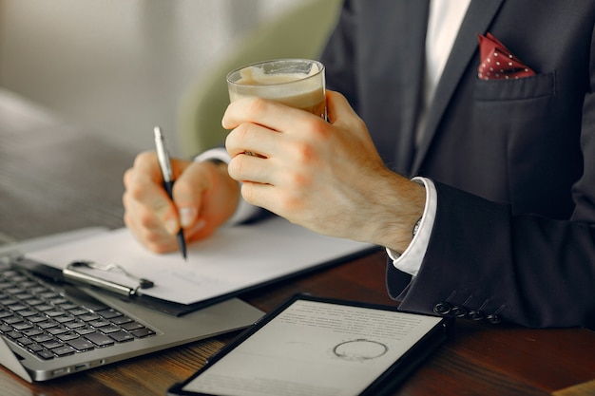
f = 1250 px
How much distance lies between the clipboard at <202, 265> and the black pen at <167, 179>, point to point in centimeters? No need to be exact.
11 centimeters
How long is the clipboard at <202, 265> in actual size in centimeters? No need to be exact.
33 centimeters
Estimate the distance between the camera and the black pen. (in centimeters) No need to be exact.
120 centimeters
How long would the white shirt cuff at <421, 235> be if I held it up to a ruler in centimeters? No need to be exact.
7 centimeters
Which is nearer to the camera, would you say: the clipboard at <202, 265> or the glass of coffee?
the glass of coffee
